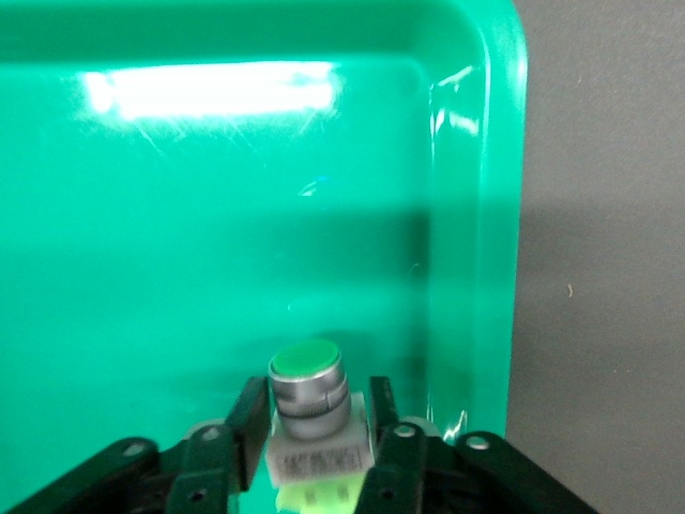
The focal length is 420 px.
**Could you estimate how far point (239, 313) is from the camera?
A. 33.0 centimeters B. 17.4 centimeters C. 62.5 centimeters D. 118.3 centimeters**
B.

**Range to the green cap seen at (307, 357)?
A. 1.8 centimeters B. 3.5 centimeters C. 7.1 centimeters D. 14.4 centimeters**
D.

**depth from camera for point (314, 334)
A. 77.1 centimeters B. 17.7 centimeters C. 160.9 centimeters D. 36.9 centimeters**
B.

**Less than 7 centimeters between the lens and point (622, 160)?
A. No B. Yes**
A.

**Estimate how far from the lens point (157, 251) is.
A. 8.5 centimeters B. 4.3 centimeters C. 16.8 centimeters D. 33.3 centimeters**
C.

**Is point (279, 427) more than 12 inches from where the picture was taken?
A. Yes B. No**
B.

